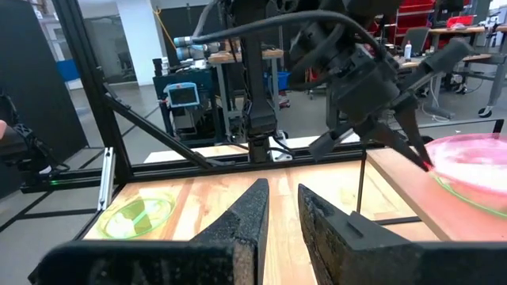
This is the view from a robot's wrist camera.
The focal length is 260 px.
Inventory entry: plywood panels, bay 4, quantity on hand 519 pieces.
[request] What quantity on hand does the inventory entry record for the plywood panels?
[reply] 519 pieces
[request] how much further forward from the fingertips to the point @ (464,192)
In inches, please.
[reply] 5.6
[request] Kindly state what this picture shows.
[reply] The picture shows a robotic workstation with a wooden tabletop, a black robotic arm and brightly coloured round items, viewed from above a gripper's jaws.
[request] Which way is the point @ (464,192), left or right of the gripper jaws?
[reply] right
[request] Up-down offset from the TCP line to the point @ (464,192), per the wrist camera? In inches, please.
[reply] down: 3.5
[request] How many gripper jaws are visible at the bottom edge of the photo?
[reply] There are two gripper jaws at the bottom edge.
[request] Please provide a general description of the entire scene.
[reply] The view shows a light wooden work surface with a black metal frame behind it, and the dark jaws of a gripper are visible at the bottom edge. A translucent green round item lies on the left, while a black robotic arm reaches toward a pink round item on the right. Behind the frame is an indoor workspace with tables, chairs and assorted equipment.
